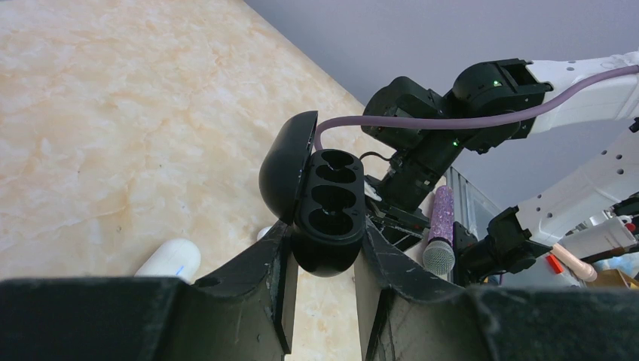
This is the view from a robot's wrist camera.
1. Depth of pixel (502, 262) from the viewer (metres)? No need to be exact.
approx. 0.54 metres
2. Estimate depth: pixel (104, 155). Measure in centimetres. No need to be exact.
approx. 33 centimetres
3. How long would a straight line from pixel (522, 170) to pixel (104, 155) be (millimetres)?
approx. 872 millimetres
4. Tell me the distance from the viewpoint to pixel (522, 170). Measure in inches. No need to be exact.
approx. 32 inches
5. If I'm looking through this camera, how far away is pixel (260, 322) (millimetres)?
approx. 63 millimetres
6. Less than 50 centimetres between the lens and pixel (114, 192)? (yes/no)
yes
